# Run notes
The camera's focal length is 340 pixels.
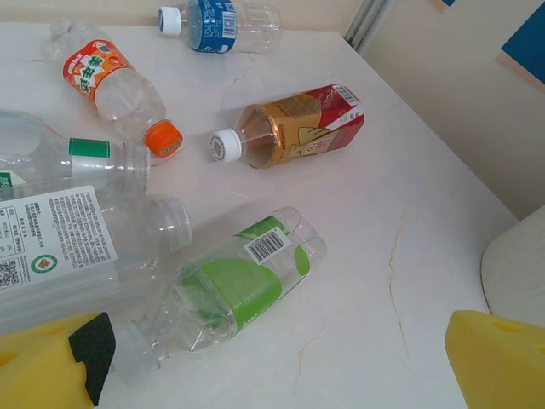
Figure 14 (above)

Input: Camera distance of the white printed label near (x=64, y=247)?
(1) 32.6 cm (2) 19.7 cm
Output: 2
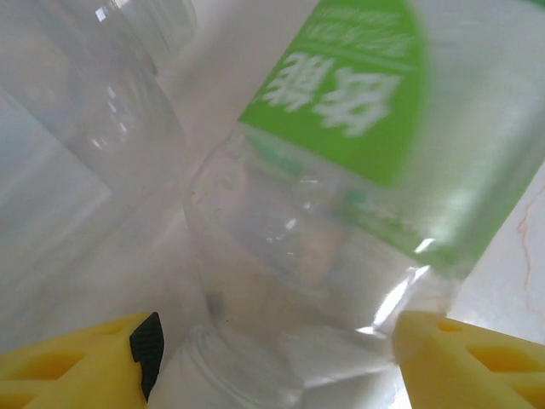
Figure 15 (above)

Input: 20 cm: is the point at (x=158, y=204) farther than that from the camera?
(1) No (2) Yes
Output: 1
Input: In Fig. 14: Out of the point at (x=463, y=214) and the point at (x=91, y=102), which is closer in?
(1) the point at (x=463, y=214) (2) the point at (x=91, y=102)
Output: 2
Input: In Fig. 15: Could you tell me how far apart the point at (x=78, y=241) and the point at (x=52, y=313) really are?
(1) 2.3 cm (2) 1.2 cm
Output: 1
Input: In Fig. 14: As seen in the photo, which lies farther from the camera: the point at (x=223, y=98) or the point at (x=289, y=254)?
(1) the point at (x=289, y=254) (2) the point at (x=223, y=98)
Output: 2
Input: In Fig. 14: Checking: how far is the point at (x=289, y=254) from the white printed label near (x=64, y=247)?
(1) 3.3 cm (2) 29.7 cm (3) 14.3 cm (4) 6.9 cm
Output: 3
